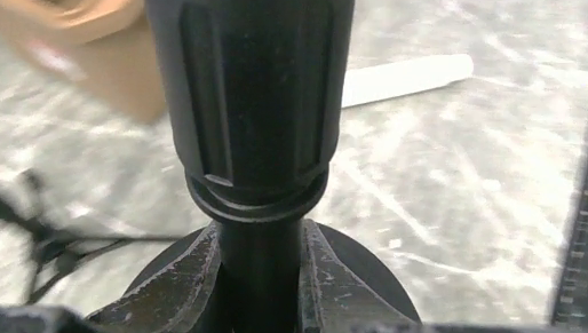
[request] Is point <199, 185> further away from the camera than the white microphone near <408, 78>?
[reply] Nope.
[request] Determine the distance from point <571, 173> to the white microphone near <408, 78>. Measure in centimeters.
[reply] 17.4
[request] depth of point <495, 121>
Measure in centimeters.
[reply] 48.3
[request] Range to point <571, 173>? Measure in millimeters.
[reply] 454
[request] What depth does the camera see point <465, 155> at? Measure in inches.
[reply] 18.5
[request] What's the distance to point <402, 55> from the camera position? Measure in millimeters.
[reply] 527
